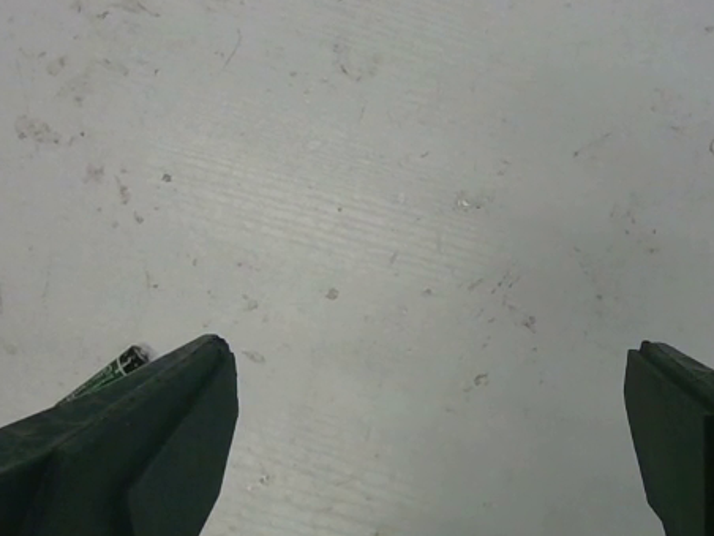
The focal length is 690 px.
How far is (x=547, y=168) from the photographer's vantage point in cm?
31.4

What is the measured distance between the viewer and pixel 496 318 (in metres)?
0.309

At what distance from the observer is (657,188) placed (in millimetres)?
308

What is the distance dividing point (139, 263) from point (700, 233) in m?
0.260

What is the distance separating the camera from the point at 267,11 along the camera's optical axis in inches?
13.17

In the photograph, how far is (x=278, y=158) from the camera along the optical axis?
327 millimetres

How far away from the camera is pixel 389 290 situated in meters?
0.316

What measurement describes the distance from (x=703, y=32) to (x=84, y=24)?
29.8 centimetres

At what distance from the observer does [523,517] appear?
11.80 inches

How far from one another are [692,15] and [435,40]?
0.415ft

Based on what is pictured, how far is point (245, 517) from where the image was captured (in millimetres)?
312

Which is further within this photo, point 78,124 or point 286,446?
point 78,124

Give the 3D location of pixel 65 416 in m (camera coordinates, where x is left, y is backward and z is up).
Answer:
(0.041, -0.103, -0.021)

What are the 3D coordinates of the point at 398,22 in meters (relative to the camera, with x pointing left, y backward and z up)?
(-0.021, -0.328, 0.117)

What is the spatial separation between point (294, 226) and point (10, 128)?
142 millimetres

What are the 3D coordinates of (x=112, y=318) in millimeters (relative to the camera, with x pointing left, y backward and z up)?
(109, -327, -23)

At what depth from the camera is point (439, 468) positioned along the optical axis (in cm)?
30.6

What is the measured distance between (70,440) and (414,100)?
0.856 ft

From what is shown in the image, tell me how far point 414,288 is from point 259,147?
0.321 ft

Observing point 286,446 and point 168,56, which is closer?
point 286,446

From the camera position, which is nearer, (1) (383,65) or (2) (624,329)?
(2) (624,329)
